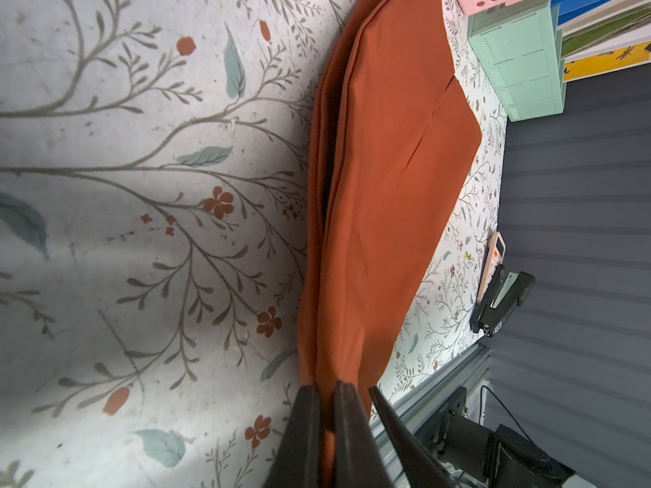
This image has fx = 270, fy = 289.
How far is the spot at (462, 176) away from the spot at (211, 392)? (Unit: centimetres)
About 34.9 cm
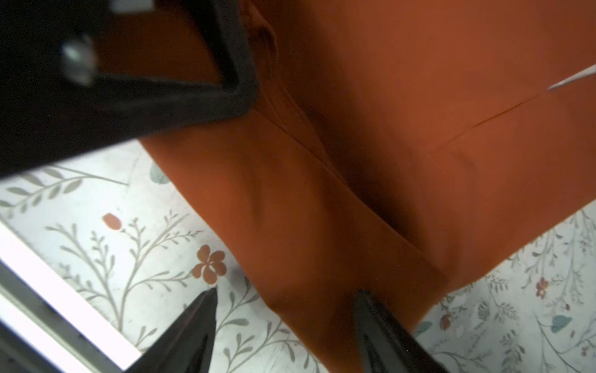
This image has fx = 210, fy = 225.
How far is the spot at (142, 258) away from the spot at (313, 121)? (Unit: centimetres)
About 10.9 cm
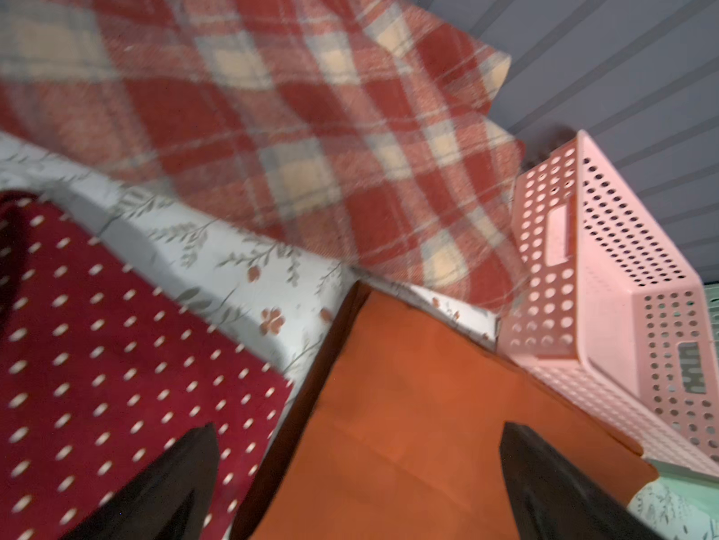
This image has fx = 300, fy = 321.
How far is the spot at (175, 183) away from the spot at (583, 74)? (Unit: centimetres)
About 38.3 cm
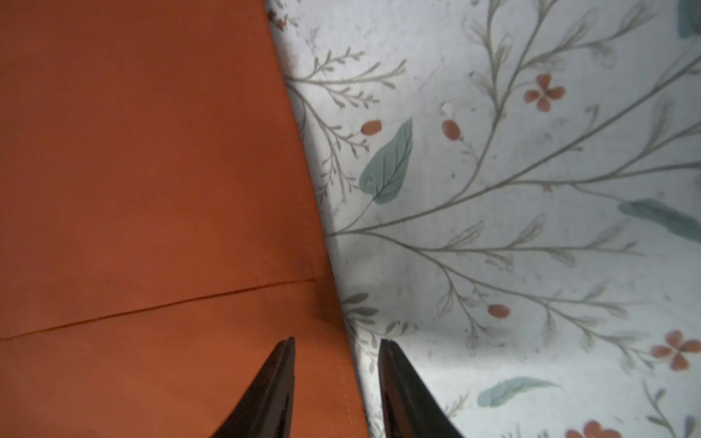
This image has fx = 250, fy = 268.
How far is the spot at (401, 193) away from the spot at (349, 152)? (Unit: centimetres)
About 2.8 cm
